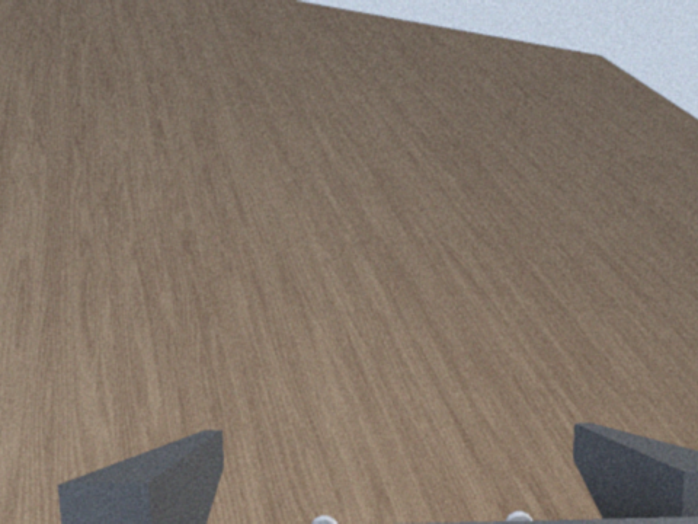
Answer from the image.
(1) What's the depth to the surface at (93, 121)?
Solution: 2.39 m
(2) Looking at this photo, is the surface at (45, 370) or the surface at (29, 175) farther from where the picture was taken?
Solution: the surface at (29, 175)
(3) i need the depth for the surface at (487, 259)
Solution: 2.32 m
